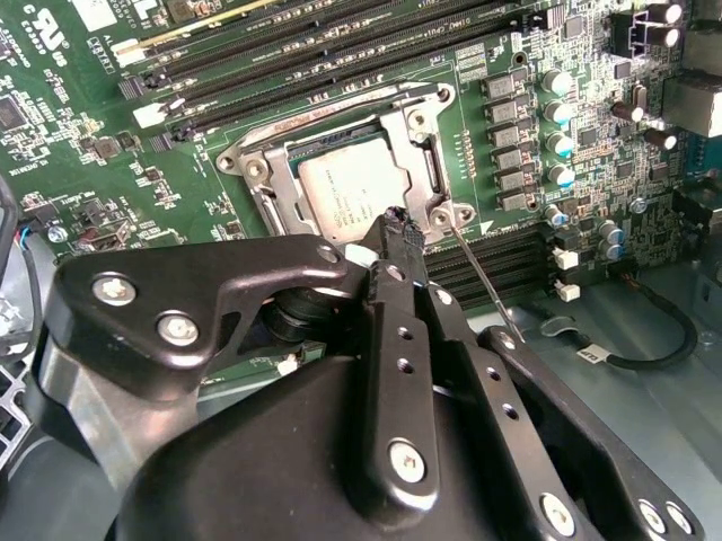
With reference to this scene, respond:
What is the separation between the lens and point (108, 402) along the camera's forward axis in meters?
0.066

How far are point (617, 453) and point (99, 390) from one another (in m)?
0.095

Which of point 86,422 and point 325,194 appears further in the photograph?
point 325,194

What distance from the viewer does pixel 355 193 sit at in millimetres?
192

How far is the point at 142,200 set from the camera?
0.196 meters

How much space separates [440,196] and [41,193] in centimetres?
17.5

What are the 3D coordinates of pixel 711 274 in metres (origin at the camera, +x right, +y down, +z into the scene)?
(0.154, 0.003, 0.193)

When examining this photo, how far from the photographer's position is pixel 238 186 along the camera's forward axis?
0.643 feet

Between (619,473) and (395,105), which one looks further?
(395,105)

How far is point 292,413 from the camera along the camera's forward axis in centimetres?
7.2

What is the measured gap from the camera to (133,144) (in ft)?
0.596

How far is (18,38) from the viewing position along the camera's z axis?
0.161 m

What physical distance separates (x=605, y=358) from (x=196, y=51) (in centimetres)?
21.3

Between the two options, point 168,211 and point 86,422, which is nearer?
point 86,422

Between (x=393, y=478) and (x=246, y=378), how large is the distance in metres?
0.208

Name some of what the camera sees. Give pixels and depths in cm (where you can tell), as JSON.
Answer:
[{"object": "thin wire lever", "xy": [495, 300]}, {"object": "cpu cover", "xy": [420, 148], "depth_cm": 18.8}]

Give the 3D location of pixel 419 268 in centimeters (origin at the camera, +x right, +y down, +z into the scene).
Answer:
(1.8, 0.0, 13.9)

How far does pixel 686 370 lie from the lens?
0.184 m
